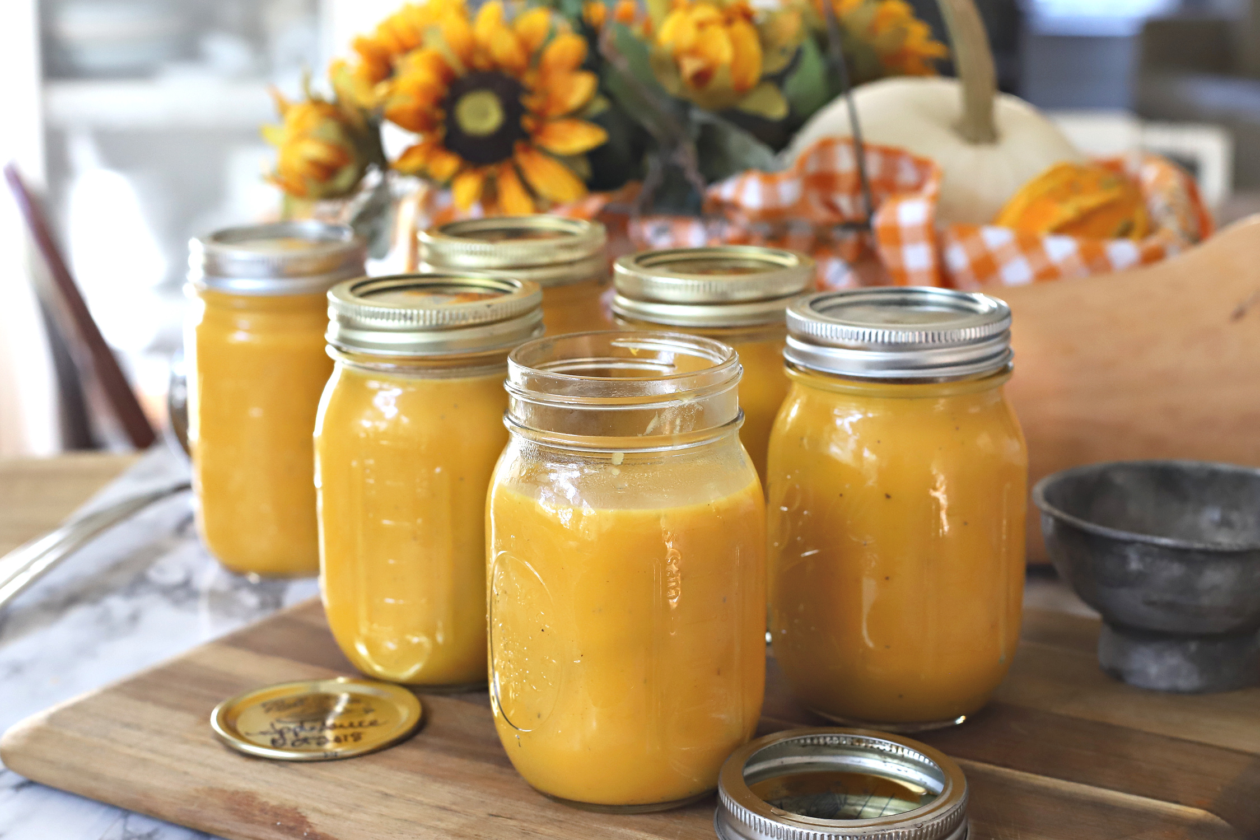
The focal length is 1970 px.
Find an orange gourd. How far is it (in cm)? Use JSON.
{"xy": [1079, 204], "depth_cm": 87.8}
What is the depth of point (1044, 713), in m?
0.667
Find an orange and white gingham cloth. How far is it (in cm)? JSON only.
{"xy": [895, 219], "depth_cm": 85.2}
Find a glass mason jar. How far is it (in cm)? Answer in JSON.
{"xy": [626, 570], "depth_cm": 57.3}
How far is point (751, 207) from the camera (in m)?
0.879
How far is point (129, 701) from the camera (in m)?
0.678
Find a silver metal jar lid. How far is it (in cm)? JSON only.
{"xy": [900, 334], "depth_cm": 60.9}
